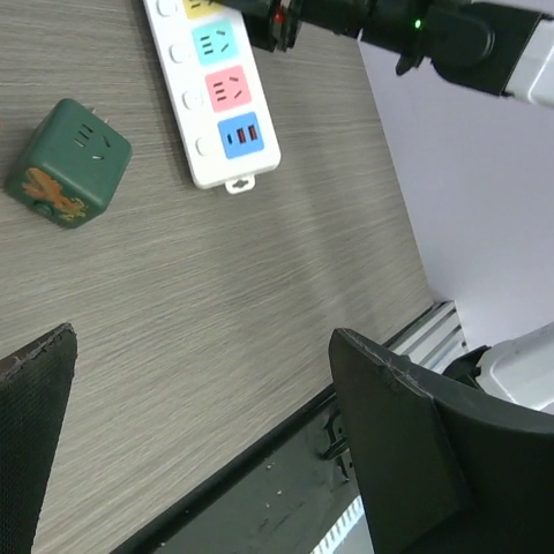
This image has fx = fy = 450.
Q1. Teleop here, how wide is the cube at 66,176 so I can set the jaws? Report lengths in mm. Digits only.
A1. 58

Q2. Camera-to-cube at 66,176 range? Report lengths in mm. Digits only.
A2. 271

